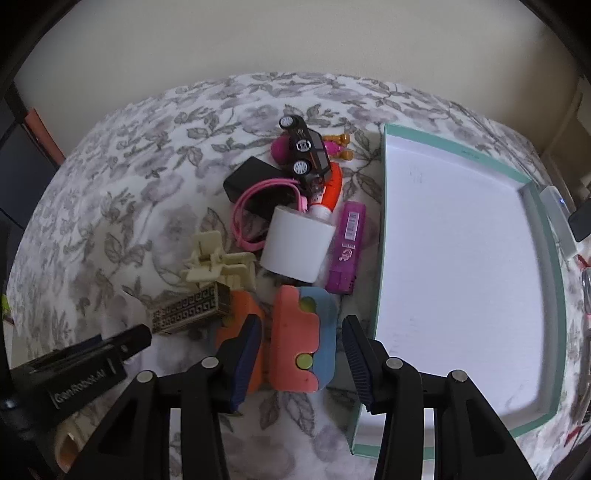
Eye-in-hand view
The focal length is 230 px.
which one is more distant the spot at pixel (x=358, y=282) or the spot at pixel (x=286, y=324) Farther: the spot at pixel (x=358, y=282)
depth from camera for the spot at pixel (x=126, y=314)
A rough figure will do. Its depth is about 17 cm.
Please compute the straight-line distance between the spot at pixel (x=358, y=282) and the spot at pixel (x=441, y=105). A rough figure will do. It's about 38 cm.
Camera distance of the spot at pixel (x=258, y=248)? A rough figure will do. About 17 cm from the camera.
